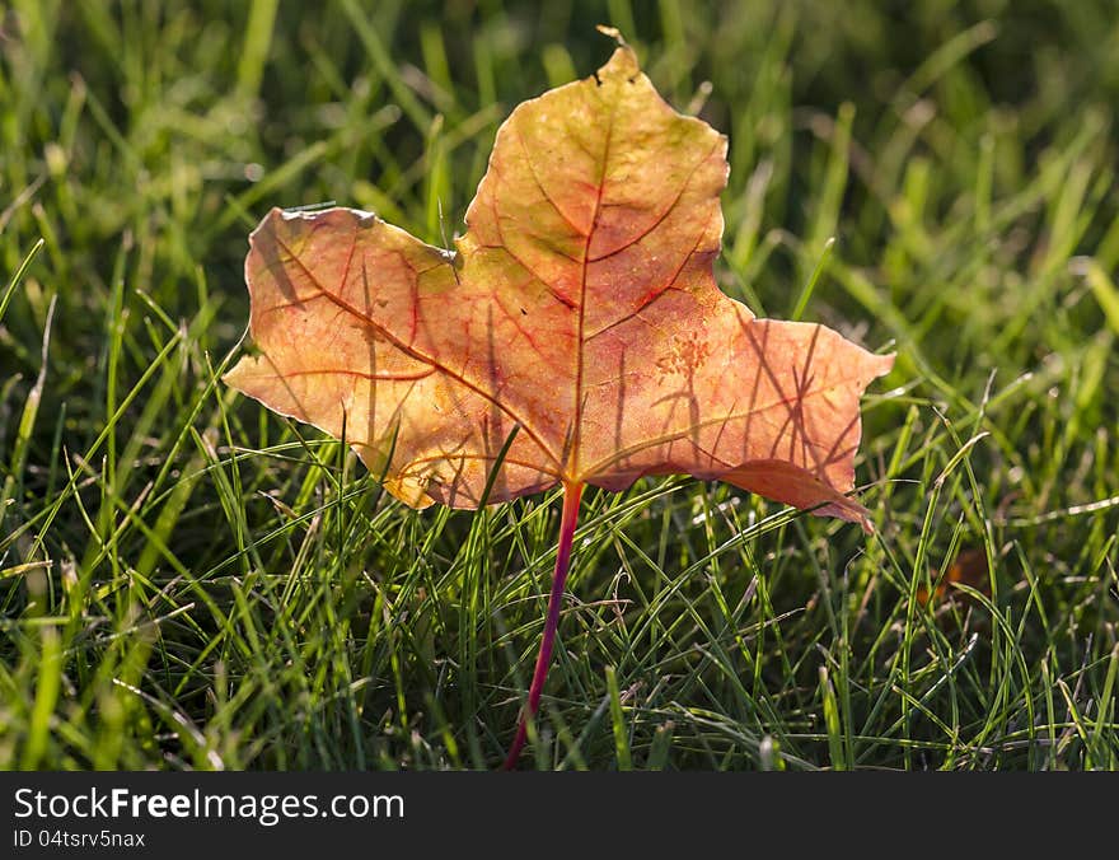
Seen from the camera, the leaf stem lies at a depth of 31 centimeters.
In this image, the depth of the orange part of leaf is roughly 31 centimeters.
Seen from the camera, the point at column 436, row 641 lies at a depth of 34 centimeters.
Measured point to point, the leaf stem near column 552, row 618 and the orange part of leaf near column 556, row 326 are 5 centimeters apart.
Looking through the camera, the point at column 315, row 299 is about 30 centimeters away.
